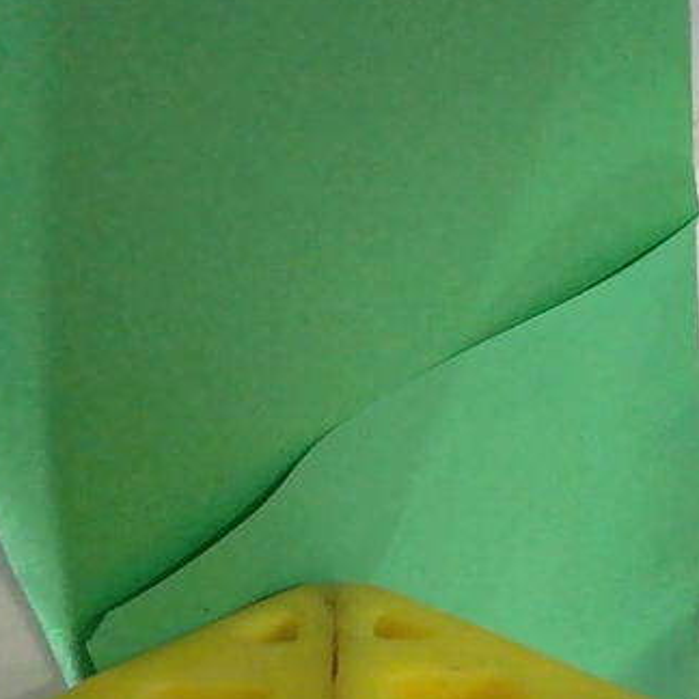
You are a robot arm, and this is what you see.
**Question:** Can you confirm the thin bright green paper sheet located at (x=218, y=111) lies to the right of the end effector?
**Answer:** no

